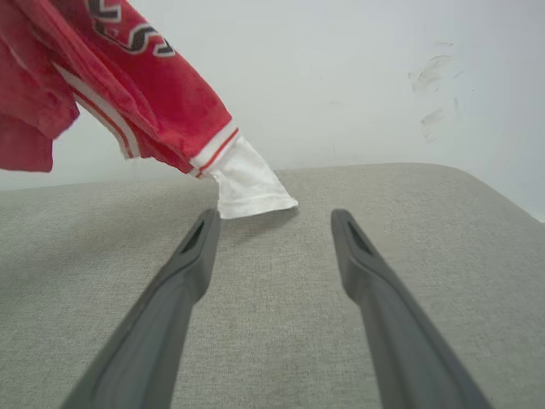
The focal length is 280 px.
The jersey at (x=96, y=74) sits 6.3in from the camera.
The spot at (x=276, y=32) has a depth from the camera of 19.8in.
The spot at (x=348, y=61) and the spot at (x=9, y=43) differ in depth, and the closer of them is the spot at (x=9, y=43).
